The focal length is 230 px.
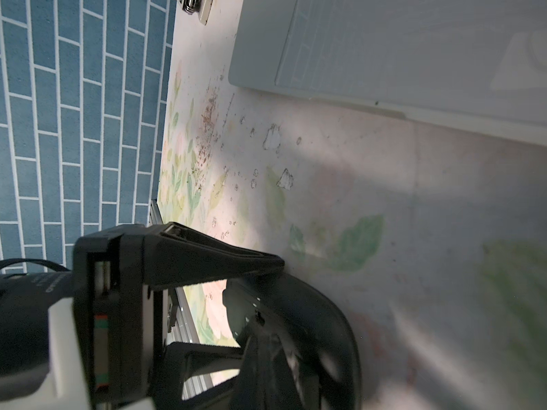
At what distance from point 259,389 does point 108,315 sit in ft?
0.242

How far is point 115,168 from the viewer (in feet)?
1.978

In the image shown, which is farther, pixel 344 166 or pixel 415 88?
pixel 344 166

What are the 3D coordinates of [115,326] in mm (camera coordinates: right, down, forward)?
(-70, 50, 95)

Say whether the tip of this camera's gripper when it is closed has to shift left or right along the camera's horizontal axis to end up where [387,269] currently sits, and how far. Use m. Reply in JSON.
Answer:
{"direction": "right", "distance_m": 0.053}

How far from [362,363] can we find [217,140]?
0.763 ft

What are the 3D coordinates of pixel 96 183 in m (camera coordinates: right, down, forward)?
(-0.480, -0.054, 0.593)

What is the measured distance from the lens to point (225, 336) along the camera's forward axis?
21.9 cm

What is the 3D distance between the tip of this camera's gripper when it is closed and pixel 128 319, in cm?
5.9

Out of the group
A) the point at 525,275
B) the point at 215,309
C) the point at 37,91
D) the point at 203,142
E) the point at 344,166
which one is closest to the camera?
the point at 525,275

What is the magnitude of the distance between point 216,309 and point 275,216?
0.136 metres

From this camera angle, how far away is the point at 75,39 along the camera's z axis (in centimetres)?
48.6

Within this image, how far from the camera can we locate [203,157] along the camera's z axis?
0.298 meters

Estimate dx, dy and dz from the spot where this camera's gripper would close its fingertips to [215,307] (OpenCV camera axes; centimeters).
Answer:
(-5.6, 5.0, 14.8)

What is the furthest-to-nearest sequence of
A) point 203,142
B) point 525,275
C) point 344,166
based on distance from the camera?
point 203,142, point 344,166, point 525,275

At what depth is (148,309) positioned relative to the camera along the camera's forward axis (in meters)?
0.108

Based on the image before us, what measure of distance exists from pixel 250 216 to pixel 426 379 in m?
0.140

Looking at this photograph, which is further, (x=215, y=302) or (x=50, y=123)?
(x=50, y=123)

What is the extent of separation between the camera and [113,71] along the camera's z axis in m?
0.540

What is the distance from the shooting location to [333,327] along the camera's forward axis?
105 millimetres

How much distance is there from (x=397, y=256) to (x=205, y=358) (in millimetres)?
136

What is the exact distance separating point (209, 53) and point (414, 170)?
0.303 metres

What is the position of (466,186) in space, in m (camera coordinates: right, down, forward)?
(0.063, -0.006, 0.081)

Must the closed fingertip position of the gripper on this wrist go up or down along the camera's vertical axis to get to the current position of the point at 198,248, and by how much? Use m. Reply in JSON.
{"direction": "up", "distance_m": 0.032}

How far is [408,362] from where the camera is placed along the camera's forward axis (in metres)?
0.091

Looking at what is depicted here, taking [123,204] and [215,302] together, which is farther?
[123,204]

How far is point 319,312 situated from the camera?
0.368ft
